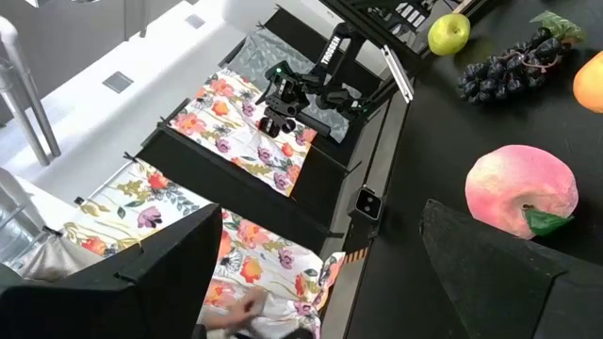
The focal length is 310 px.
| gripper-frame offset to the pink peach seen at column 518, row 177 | 148 mm to the right / 28 mm down / 108 mm forward |
